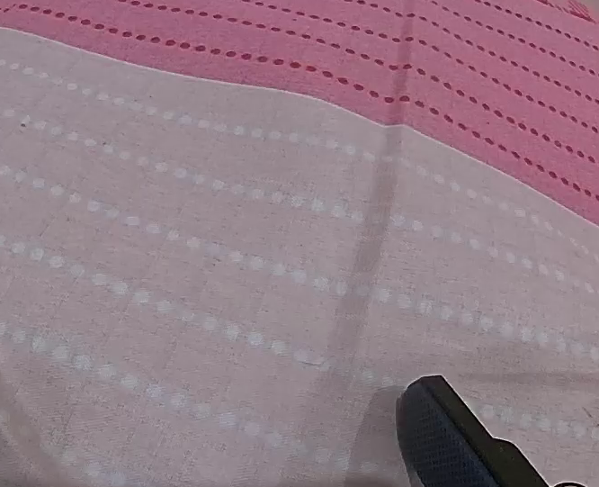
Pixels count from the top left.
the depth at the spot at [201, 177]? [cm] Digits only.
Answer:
14.6
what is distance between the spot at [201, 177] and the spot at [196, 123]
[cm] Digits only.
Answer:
2.1
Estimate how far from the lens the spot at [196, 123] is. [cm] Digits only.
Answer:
15.7
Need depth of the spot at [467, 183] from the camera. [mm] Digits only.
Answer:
162
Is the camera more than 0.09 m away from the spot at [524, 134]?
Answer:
Yes.
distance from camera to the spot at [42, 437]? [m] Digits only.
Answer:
0.099
